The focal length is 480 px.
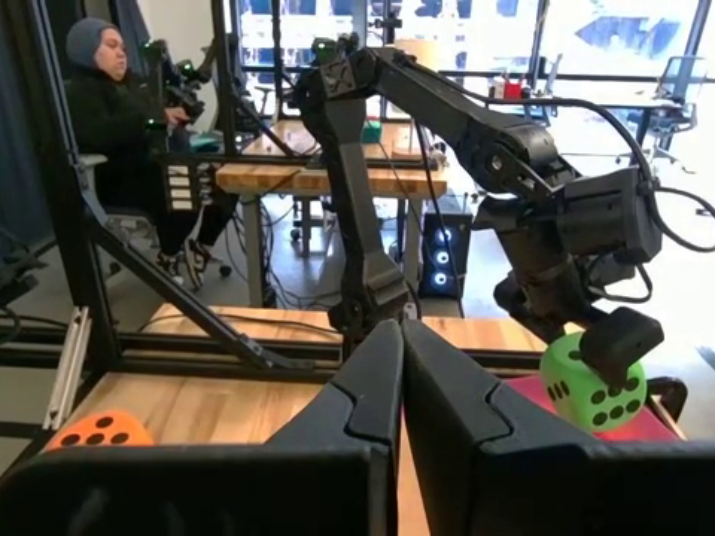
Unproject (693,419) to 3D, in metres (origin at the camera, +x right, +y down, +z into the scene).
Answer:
(1.254, 0.564, 1.783)

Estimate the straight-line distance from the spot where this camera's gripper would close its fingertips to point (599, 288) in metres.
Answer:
0.405

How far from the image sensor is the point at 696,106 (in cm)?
412.5

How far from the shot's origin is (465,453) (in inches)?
2.52

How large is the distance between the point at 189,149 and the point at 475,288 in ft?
5.289

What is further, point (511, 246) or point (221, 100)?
point (221, 100)

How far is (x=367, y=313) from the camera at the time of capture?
0.602 meters

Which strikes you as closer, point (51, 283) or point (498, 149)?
point (498, 149)

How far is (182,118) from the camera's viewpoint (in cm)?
179.0

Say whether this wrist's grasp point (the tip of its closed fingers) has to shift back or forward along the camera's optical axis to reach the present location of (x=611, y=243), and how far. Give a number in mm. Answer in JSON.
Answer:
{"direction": "forward", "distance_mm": 269}

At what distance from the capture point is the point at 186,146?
70.37 inches

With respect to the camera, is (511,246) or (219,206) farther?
(219,206)

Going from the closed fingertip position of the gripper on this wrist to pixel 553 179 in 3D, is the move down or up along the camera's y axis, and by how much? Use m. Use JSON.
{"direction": "up", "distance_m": 0.093}

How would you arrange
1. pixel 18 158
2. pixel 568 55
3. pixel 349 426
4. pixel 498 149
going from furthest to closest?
pixel 568 55
pixel 18 158
pixel 498 149
pixel 349 426

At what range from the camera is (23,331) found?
0.748 m

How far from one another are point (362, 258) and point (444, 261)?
74.64 inches

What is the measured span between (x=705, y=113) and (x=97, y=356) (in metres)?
5.088

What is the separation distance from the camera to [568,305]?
1.473 feet

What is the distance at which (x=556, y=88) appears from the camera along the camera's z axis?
416.8 cm

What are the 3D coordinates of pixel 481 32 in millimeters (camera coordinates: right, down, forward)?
(1034, -1960, 3982)

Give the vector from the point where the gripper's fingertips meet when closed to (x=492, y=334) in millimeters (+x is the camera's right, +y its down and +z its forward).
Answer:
(208, 90, 679)

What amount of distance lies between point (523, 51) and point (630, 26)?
34.82 inches

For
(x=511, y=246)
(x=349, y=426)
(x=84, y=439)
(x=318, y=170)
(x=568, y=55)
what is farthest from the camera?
(x=568, y=55)

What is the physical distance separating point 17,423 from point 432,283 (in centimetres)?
182.0

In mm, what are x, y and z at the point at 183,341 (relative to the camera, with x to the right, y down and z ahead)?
(-257, 109, 722)

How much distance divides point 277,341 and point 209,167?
117.0cm

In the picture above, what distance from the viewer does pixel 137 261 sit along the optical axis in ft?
1.990
